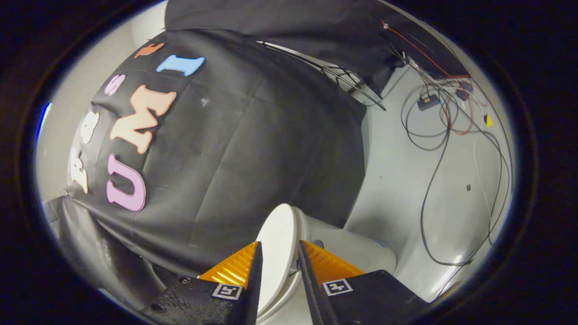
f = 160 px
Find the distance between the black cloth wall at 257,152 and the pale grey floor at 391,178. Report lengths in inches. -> About 18.1 in.
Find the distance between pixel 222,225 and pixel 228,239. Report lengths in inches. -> About 2.8 in.
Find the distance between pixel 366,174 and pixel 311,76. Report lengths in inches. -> About 20.5 in.
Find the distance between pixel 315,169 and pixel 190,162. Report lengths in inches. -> About 17.6 in.
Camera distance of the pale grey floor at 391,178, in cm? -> The depth is 44.9 cm.
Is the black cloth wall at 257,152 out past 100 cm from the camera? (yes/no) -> no
